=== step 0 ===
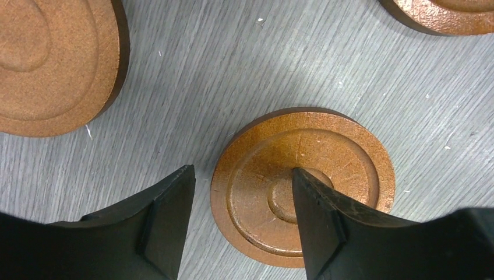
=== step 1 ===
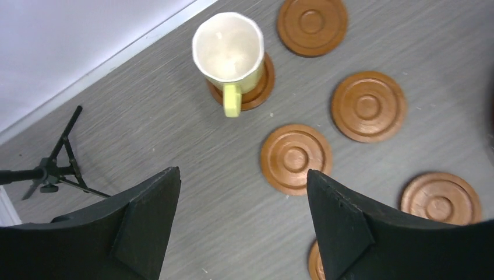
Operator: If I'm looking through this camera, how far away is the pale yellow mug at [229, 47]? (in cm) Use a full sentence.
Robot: Seen from the camera, the pale yellow mug at [229, 47] lies at a depth of 32.6 cm.
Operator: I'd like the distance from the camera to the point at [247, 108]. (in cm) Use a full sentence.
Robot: Along the camera's viewing axis, the point at [247, 108] is 39.8 cm out.
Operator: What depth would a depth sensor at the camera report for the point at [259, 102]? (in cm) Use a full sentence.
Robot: Along the camera's viewing axis, the point at [259, 102] is 39.7 cm out.
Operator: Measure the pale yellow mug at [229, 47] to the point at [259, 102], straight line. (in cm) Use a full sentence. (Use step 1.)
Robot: The 3D distance between the pale yellow mug at [229, 47] and the point at [259, 102] comes to 10.4 cm.
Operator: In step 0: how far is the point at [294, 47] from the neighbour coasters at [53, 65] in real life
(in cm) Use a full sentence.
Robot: From the neighbour coasters at [53, 65] to the point at [294, 47] it is 12.1 cm.
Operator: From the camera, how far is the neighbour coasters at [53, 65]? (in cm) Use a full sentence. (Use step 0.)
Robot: The range from the camera to the neighbour coasters at [53, 65] is 12.4 cm.
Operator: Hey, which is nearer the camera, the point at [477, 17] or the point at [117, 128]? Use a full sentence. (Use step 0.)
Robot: Of the point at [477, 17] and the point at [117, 128], the lower depth value goes to the point at [477, 17].
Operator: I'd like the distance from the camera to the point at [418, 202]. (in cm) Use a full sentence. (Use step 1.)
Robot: The depth of the point at [418, 202] is 37.1 cm.
